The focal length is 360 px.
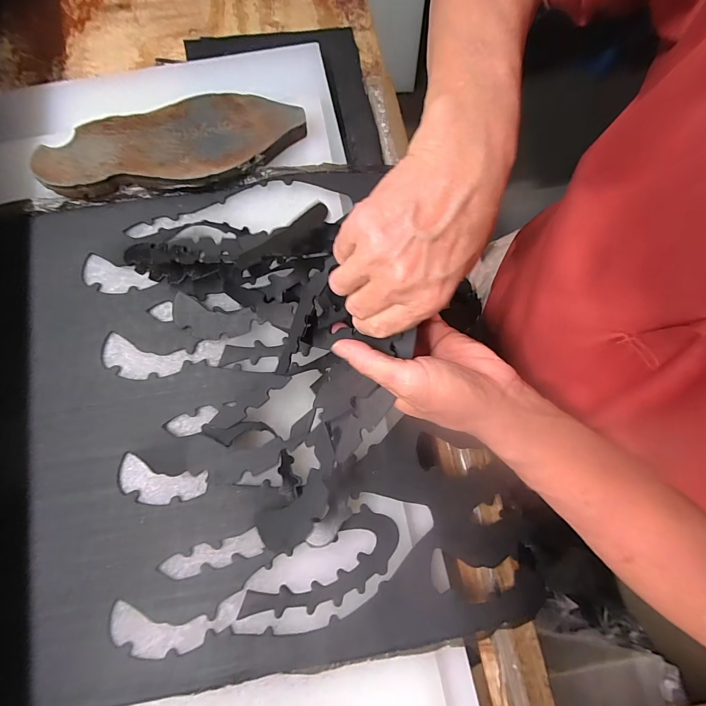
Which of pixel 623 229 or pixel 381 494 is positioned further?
pixel 381 494

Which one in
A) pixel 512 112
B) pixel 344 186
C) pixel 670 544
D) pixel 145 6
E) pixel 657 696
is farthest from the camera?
pixel 657 696

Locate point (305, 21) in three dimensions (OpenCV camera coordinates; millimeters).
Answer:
(-68, -475, 515)

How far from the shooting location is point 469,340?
27.2 cm

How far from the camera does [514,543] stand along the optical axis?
1.174 ft

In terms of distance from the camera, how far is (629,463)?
0.244 m

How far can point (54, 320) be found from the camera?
1.245 ft

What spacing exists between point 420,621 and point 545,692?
140mm

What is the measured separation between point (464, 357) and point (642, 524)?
0.157 m

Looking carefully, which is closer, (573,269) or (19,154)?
(573,269)

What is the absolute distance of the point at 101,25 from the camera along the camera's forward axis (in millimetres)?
516

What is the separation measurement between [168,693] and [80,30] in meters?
0.814

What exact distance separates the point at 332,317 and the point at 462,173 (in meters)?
0.155

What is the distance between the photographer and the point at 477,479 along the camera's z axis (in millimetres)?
362

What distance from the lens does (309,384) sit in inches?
14.31

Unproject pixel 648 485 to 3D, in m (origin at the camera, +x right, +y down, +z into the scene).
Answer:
(0.198, 0.089, 0.240)

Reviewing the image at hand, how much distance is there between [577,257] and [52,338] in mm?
490

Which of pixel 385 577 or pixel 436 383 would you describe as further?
pixel 385 577

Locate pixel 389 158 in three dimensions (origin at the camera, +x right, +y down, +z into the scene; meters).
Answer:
(0.046, -0.243, 0.447)

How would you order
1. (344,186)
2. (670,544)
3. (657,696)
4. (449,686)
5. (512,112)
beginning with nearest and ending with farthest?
(512,112), (670,544), (449,686), (344,186), (657,696)

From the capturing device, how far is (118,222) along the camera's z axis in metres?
0.401

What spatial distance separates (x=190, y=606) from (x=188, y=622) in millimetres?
14

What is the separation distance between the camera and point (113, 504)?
339 mm
